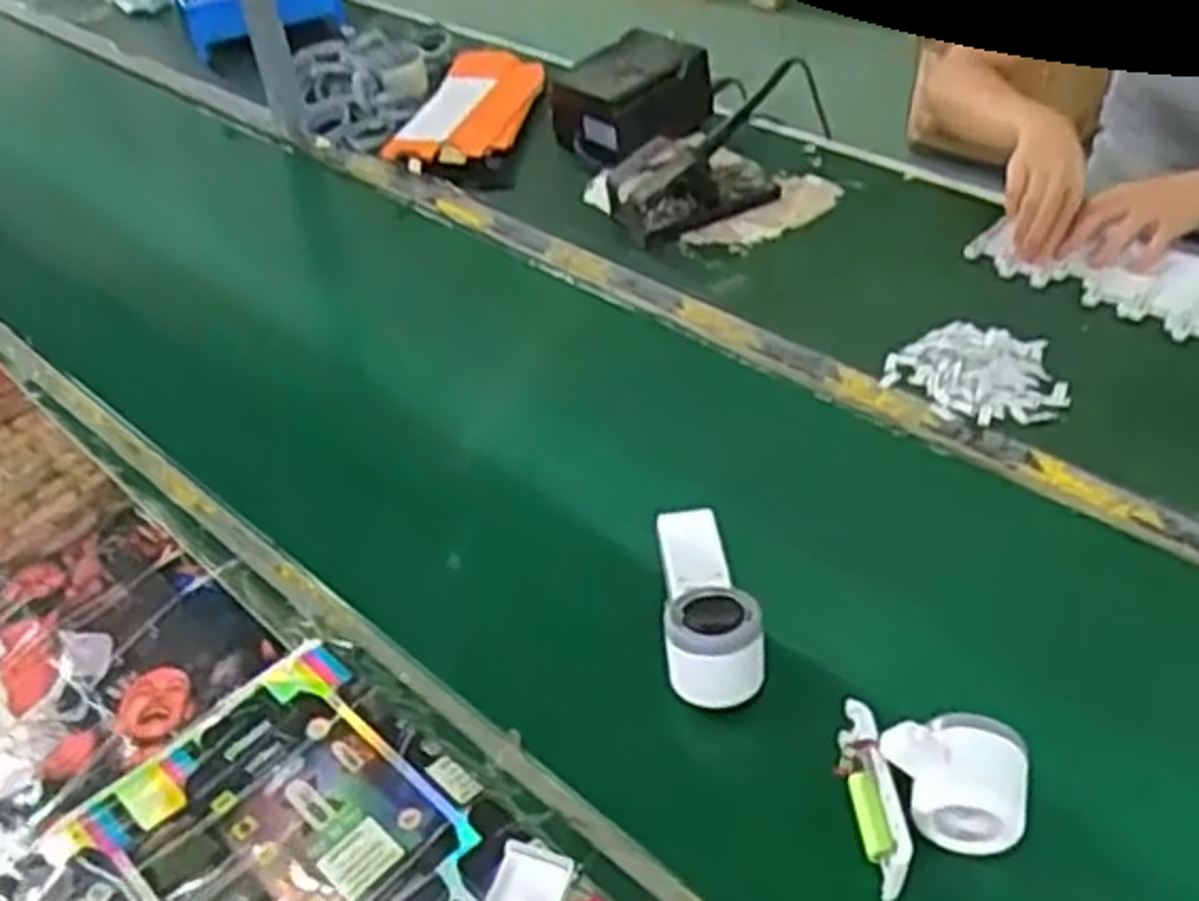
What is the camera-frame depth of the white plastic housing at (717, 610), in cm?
76.4
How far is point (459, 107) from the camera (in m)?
1.369
